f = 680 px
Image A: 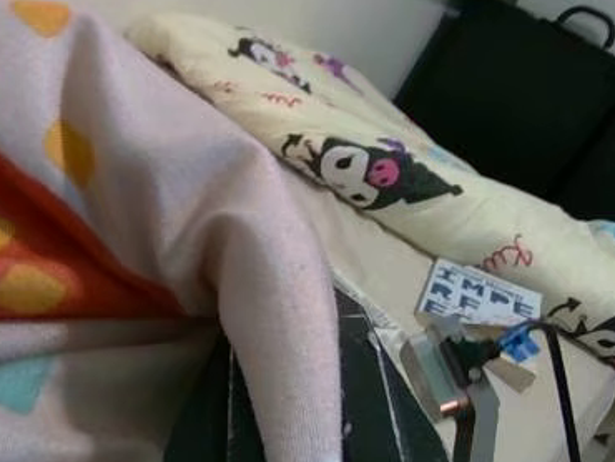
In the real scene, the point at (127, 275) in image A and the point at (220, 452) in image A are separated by 1.3 inches, point to point.
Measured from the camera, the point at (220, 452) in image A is 2.8 inches away.
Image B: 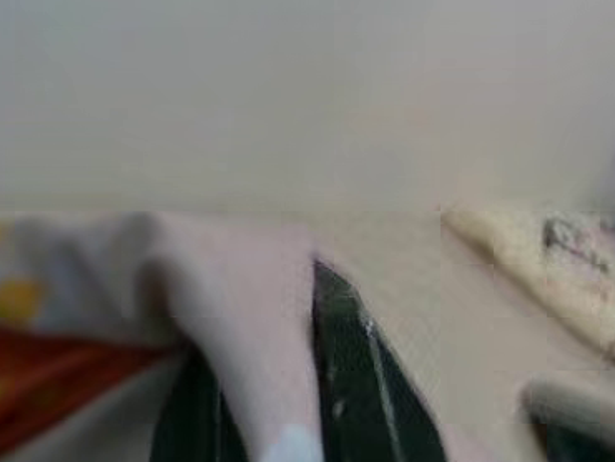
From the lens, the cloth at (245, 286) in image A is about 3.0 inches away.
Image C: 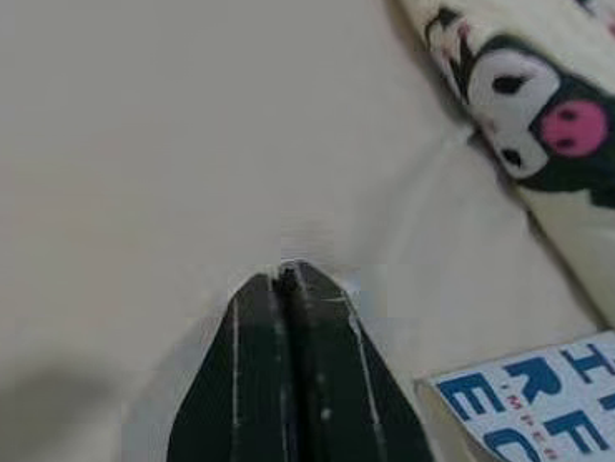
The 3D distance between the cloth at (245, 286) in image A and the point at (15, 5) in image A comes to 2.1 inches.
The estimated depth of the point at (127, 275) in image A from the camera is 3.7 inches.
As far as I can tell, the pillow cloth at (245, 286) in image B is 3.4 inches from the camera.
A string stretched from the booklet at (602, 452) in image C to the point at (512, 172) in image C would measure 8.6 inches.
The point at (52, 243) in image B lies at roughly 4.4 inches from the camera.
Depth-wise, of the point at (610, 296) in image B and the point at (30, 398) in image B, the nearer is the point at (30, 398) in image B.
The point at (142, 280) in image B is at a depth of 3.7 inches.
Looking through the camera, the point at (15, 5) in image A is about 3.5 inches away.
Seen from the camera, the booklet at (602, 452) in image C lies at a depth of 17.0 inches.
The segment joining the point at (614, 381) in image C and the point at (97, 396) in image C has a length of 13.9 inches.
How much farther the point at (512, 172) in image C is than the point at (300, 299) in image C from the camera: 18.3 inches.
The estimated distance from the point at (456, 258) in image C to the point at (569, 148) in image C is 4.9 inches.
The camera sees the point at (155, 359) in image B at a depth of 3.8 inches.
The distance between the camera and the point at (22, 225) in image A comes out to 3.7 inches.
